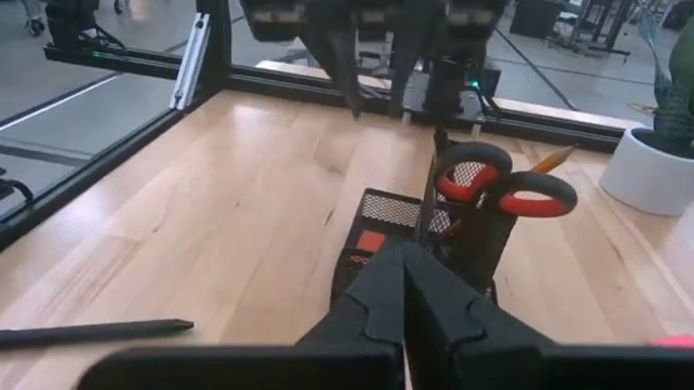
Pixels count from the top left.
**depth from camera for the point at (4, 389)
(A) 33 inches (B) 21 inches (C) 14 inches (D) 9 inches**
(D)

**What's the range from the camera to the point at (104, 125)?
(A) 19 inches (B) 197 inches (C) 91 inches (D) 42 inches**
(C)

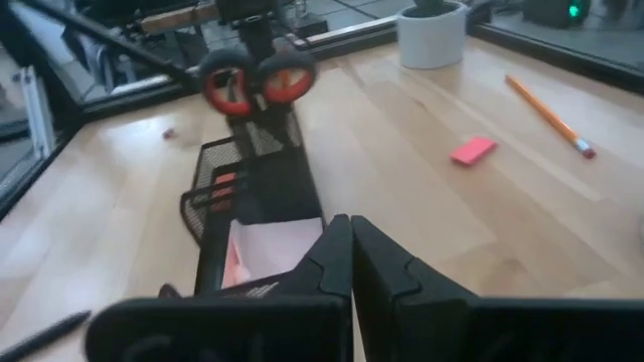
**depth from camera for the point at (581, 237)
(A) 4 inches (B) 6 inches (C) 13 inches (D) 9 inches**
(D)

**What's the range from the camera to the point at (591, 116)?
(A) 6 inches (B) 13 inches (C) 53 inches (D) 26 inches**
(B)

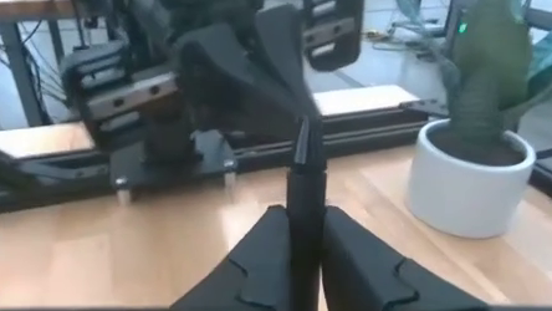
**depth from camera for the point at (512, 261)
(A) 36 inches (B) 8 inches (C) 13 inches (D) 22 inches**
(C)

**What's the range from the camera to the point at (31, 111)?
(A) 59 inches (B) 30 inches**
(A)

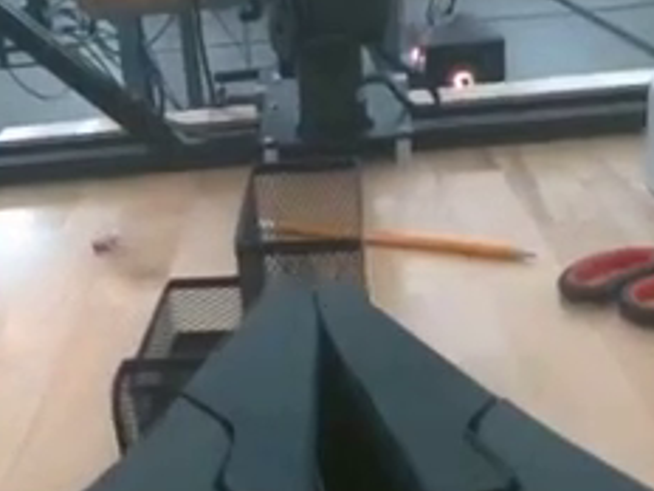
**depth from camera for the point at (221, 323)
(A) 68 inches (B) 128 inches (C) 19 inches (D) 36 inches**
(C)

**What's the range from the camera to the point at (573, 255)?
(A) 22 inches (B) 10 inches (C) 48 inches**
(A)

